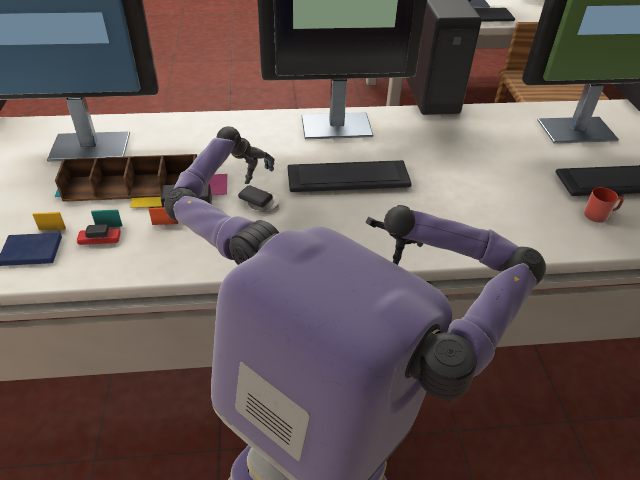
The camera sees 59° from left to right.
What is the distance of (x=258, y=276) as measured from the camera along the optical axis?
1.125 metres

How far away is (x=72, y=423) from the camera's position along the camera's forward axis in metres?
2.134

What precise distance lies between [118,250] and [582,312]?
64.61 inches

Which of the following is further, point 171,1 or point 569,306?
point 171,1

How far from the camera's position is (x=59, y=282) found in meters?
1.666

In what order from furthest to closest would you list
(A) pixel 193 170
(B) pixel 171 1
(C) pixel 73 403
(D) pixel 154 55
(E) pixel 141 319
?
(B) pixel 171 1, (D) pixel 154 55, (C) pixel 73 403, (E) pixel 141 319, (A) pixel 193 170

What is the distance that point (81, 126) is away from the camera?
208.5 cm

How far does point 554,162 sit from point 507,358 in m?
0.843

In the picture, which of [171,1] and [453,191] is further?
[171,1]

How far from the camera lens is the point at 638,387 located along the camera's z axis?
231.3 cm

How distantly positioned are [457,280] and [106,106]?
2.952 metres

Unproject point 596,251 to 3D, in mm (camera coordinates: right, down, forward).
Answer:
(895, 37, 1822)

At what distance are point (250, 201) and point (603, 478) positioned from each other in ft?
5.277

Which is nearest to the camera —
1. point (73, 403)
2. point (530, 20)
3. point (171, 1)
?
point (73, 403)

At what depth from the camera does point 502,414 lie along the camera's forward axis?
220.8 centimetres

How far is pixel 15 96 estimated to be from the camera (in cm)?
197.4

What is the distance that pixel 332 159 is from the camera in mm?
2157

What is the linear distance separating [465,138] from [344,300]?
1409 millimetres

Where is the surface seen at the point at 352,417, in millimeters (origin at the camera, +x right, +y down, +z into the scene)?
(59, 323, 1023)

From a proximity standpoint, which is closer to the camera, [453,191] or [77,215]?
[77,215]

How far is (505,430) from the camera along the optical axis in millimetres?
2159

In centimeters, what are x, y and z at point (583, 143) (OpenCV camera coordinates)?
(106.9, -39.1, 228.2)

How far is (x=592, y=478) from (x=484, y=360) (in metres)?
1.328
